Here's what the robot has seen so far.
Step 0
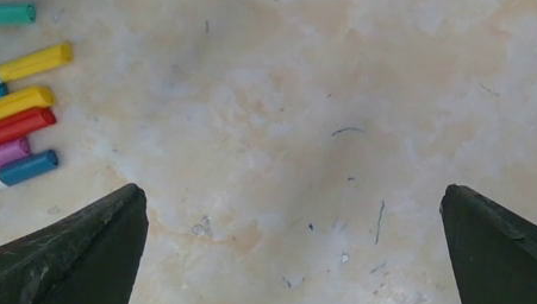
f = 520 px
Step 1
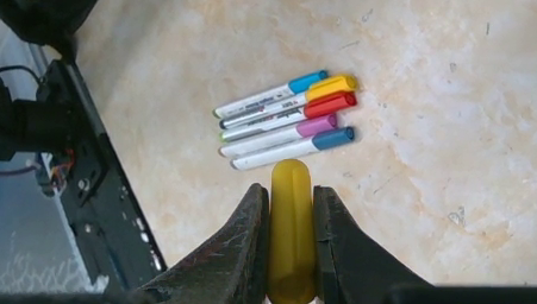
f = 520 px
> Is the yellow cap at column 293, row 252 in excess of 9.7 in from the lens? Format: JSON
{"result": false}
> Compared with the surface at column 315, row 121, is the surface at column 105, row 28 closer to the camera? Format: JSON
{"result": false}
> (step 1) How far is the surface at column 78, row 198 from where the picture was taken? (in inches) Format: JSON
{"result_in": 24.6}
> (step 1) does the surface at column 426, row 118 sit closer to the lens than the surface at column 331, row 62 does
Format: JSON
{"result": true}
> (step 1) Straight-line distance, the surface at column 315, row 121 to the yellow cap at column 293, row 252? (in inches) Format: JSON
{"result_in": 10.5}
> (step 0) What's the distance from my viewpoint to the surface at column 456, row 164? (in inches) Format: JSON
{"result_in": 11.4}
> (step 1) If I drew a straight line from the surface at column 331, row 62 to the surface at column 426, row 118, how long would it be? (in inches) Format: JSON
{"result_in": 3.6}
